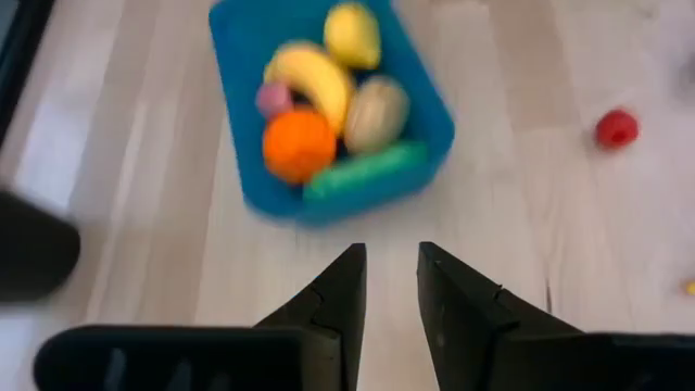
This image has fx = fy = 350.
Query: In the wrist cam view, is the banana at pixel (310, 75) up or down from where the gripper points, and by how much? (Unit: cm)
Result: 5.3 up
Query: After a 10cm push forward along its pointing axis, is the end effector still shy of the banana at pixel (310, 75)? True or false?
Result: true
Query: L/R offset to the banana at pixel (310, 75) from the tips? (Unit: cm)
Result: 4.1 to the left
